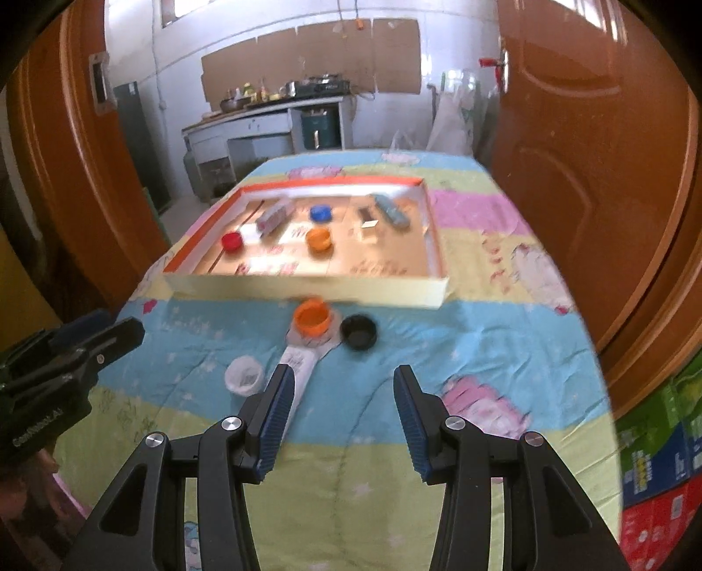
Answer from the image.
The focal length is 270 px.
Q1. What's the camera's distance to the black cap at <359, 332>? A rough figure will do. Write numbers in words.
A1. twenty-one centimetres

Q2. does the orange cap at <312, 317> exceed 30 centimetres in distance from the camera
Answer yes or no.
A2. no

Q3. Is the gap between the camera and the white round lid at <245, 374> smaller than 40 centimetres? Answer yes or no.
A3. yes

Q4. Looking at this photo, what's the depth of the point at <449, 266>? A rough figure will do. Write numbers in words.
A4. twenty-seven centimetres

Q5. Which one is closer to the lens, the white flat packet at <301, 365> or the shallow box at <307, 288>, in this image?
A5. the white flat packet

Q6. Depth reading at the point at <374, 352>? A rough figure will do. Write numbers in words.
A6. twenty-one centimetres

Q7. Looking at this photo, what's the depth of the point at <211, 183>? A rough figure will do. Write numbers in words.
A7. one hundred eighty-five centimetres

